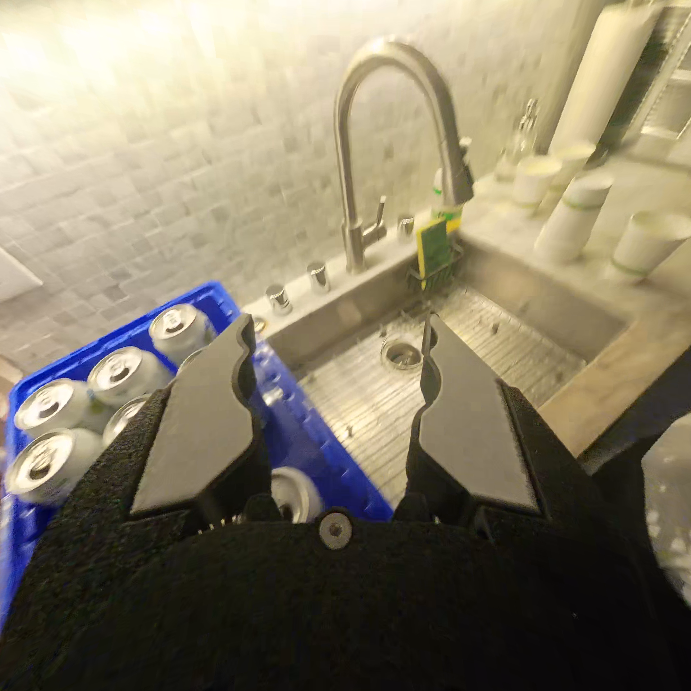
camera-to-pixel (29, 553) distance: 24.5 centimeters
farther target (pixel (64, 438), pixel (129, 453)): Pixel (64, 438)
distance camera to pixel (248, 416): 7.9 centimeters
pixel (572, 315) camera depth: 62.2 centimeters
